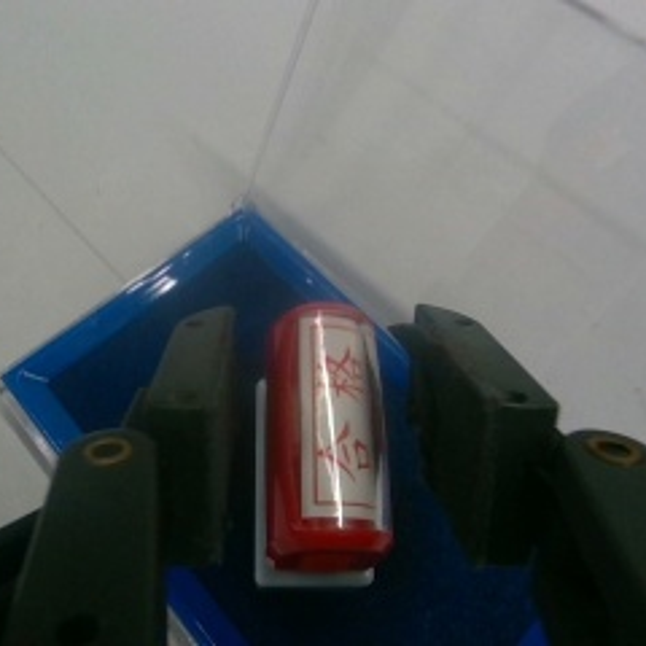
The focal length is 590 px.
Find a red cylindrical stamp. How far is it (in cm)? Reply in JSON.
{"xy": [329, 483], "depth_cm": 8.5}
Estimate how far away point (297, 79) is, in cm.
22.2
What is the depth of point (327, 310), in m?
0.102
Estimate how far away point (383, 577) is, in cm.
12.9
